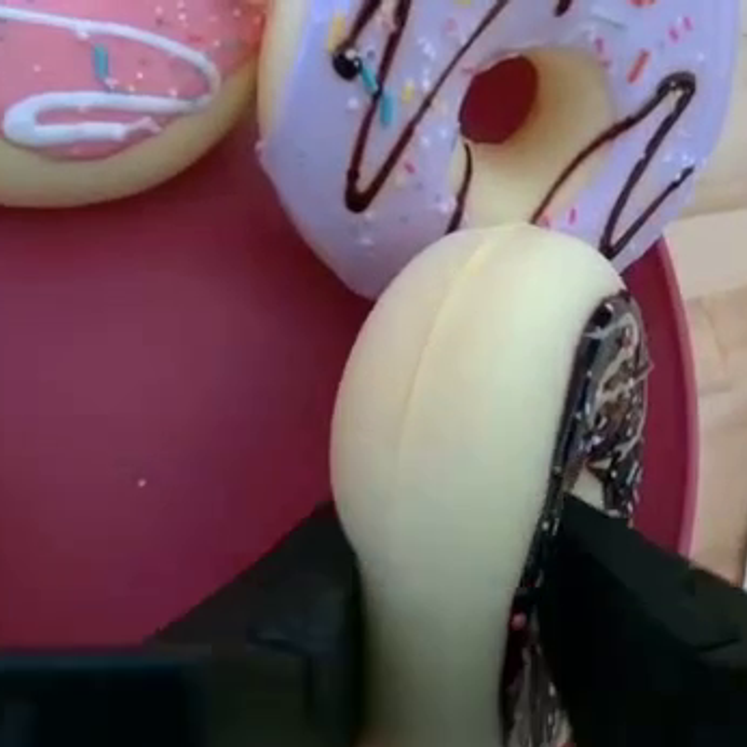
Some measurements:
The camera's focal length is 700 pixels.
| hand-frame displacement to the pink white-swirled donut located at column 117, row 65 | left by 0.05 metres, then up by 0.07 metres, then forward by 0.01 metres |
| hand-frame displacement to the white donut located at column 497, row 368 | right by 0.00 metres, then up by 0.03 metres, then back by 0.02 metres |
